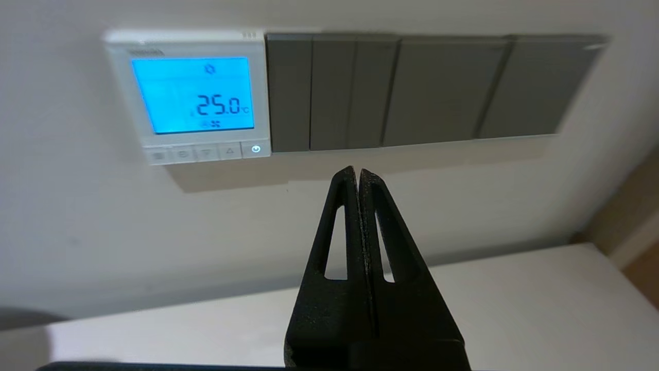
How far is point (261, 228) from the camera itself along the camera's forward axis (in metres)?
0.328

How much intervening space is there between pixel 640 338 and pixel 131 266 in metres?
0.532

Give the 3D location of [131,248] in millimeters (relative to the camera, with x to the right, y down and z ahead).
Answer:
(-187, 55, 311)

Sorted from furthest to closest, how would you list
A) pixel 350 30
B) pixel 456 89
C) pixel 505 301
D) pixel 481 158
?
pixel 505 301
pixel 481 158
pixel 456 89
pixel 350 30

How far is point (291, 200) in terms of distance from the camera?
12.22 inches

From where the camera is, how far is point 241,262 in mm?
359

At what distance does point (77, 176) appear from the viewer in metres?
0.248

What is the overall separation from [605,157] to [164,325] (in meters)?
0.493

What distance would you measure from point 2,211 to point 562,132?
0.485 meters

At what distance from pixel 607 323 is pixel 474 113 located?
0.963 feet

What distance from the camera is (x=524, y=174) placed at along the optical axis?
35.1cm

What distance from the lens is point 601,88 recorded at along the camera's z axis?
0.952 feet

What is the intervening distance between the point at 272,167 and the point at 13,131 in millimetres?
172

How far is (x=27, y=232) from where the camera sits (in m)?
0.274

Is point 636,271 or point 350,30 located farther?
point 636,271

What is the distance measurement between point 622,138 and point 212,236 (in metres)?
0.428

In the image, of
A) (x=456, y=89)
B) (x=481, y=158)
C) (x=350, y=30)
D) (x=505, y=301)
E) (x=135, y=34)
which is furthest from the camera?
(x=505, y=301)

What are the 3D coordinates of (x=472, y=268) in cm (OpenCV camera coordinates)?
(17.0, 9.3, 39.7)

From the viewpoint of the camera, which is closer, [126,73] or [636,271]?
[126,73]

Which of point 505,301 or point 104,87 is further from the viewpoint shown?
point 505,301

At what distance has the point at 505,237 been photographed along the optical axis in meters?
0.431

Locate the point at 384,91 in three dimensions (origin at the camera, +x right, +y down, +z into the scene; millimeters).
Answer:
(38, -70, 236)

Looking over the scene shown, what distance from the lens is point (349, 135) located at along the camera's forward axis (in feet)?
0.832
